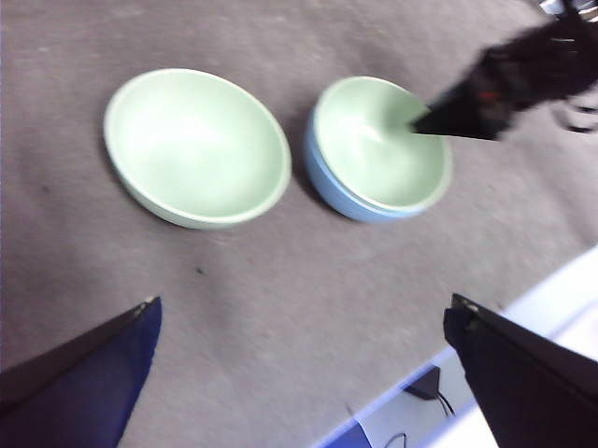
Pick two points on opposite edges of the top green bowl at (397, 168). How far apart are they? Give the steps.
Actual span ≈ 15.1 cm
Opposite edges: (343, 79), (419, 210)
Span in pixels = √((419 - 343)² + (210 - 79)²) = 151 px
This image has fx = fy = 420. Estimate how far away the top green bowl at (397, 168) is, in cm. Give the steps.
Distance from the camera = focal length · actual span / span in pixels = 420 · 15.1 / 151 = 42.0 cm
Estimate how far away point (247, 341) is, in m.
0.33
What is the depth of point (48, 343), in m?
0.27
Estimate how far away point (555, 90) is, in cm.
34.3
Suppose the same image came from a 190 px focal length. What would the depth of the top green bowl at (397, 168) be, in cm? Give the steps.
Distance from the camera = focal length · actual span / span in pixels = 190 · 15.1 / 151 = 19.0 cm
